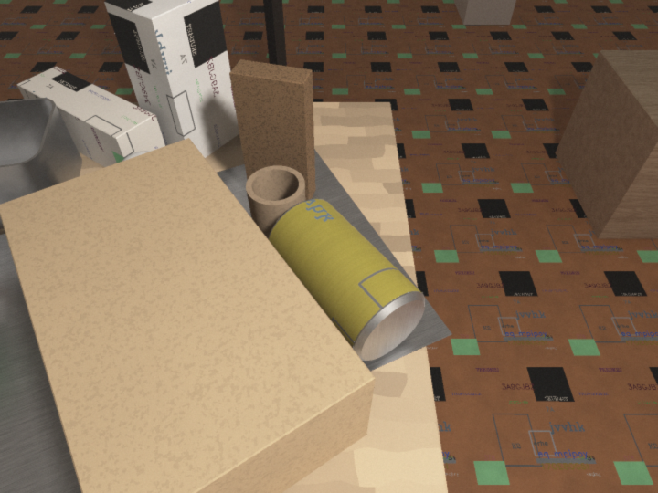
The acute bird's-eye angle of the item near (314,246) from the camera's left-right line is 54°.
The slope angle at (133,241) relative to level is 0°.
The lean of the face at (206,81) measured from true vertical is 0°.
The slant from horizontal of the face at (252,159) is 90°.
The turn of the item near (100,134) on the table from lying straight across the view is 36°.
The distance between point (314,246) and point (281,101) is 128 millimeters.
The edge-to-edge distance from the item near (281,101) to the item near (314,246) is 49 millimeters.
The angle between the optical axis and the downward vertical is 41°.
